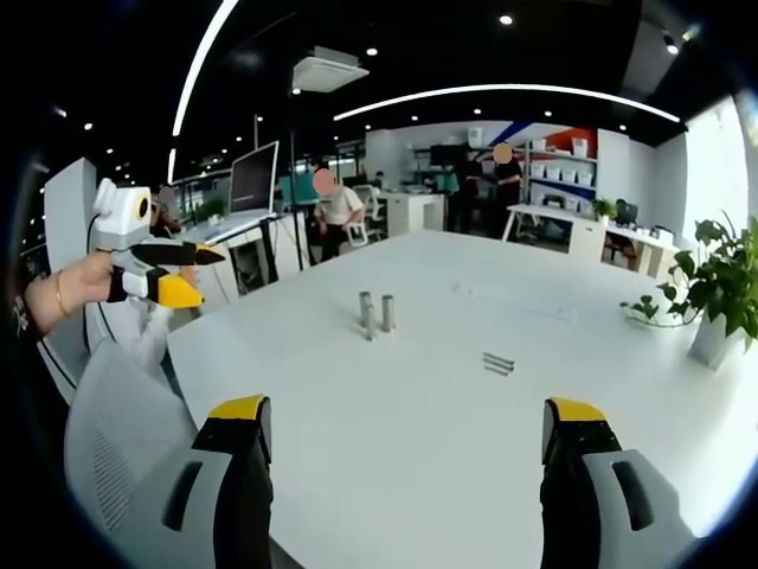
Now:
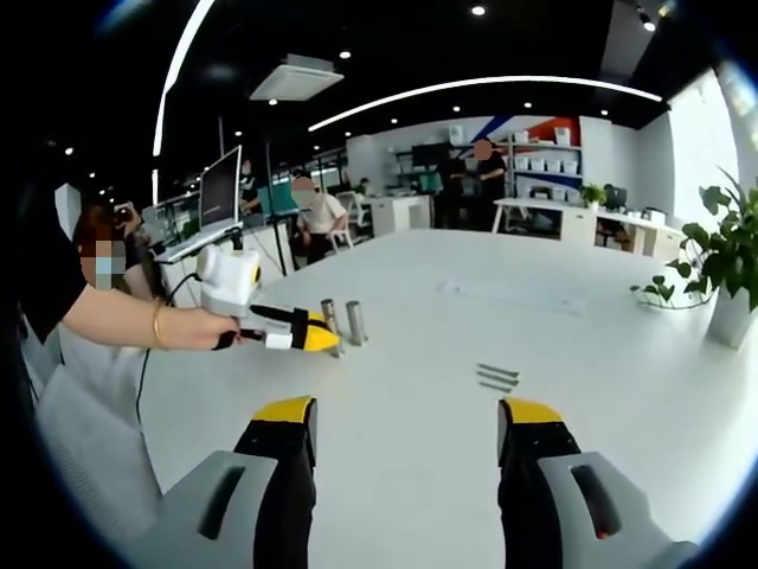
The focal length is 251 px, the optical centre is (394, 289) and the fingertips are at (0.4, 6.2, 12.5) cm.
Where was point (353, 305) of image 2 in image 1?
[388, 298]
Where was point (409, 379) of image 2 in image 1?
[429, 361]
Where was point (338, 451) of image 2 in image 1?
[365, 425]
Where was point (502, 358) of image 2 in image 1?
[503, 349]
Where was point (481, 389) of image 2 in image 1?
[486, 373]
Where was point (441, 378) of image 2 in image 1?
[454, 362]
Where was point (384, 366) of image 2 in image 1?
[409, 351]
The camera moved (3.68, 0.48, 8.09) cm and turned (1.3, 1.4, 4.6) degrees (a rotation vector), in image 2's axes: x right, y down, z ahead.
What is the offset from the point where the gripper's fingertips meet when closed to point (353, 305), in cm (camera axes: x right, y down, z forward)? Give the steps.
Same point in image 1: (388, 298)
Lens distortion: small
Without the rotation = (388, 298) rotated by (-1.3, -1.4, -4.6) degrees = (383, 304)
Disparity in x = 383 - 353 = 30 px
Pixels from centre = 383 - 394 = -11 px
Depth = (focal length · move right - pixels from centre · move ahead) / disparity = (251 · 3.68 - (-11) · 8.09) / 30 = (923.68 - (-88.99)) / 30 = 1012.67 / 30 = 33.8 cm
Right of the camera = (x - centre x) · depth / focal length = (353 - 394) · 33.8 / 251 = -5.5 cm
Down from the camera = (y - centre y) · depth / focal length = (305 - 289) · 33.8 / 251 = 2.2 cm
Offset = (right, down, depth) - fingertips = (-5.5, 2.2, 33.8) - (0.4, 6.2, 12.5) = (-5.9, -4.0, 21.3) cm
Is that point where the fingertips would close? no
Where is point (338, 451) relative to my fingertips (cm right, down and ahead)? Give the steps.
Same point in image 1: (365, 425)
Lens distortion: too large to triangulate
Estimated depth ≈ 19.7 cm
Right of the camera ≈ -5.3 cm
Down from the camera ≈ 15.3 cm
Offset = (right, down, depth) - fingertips = (-5.3, 15.3, 19.7) - (0.4, 6.2, 12.5) = (-5.7, 9.1, 7.2) cm
Is that point where the fingertips would close? no
